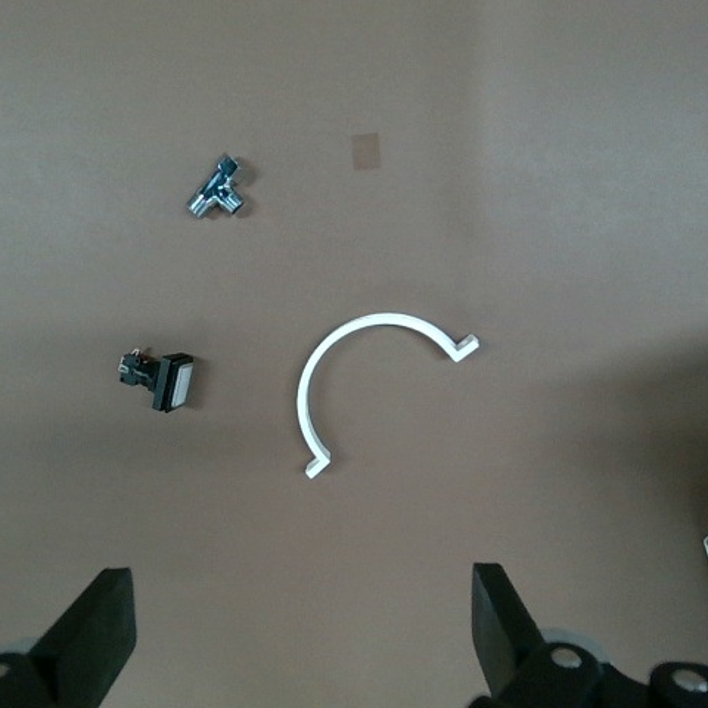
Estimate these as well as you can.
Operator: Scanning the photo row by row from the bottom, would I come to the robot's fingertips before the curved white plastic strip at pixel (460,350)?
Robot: yes
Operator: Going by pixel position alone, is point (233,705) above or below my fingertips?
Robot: below
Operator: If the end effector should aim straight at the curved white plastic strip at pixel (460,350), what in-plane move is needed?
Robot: 11.5 cm right, 4.1 cm up
